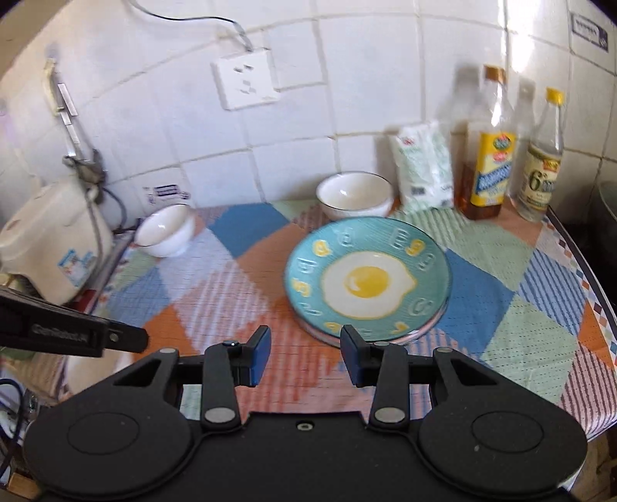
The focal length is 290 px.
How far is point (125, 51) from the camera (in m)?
0.330
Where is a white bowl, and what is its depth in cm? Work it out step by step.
Location: (348, 194)
Endpoints: (317, 197), (393, 192)
Apparent span = sqrt((393 - 317)**2 + (197 - 192)**2) = 76 px
Actual span ~ 12.2 cm
Depth = focal length * actual span / apparent span = 290 * 12.2 / 76 = 46.6 cm
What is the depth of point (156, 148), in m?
0.486
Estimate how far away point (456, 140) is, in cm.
41.0
